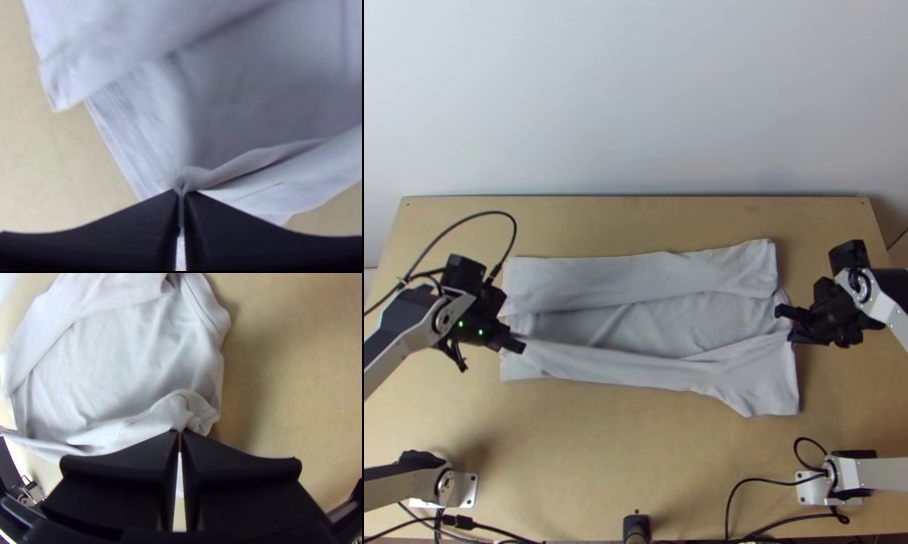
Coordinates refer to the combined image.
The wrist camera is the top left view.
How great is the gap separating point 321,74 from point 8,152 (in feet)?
0.83

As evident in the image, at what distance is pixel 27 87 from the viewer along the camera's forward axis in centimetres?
18.5

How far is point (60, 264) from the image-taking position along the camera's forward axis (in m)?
0.04

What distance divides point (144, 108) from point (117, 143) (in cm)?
3.1

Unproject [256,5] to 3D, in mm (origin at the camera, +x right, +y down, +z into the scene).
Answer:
(61, -104, 196)

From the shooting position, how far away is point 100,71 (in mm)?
187

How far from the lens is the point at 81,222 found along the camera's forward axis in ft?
0.60

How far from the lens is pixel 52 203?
183 mm

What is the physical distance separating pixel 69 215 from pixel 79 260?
0.537 ft

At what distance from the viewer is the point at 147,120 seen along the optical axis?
190mm

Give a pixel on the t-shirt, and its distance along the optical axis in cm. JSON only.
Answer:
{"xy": [287, 64], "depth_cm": 19.5}

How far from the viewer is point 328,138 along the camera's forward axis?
0.19 meters

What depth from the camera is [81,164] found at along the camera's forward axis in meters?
0.19

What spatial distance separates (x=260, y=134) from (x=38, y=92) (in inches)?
6.57

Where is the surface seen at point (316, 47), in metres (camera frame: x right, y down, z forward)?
(0.111, -0.071, 0.197)
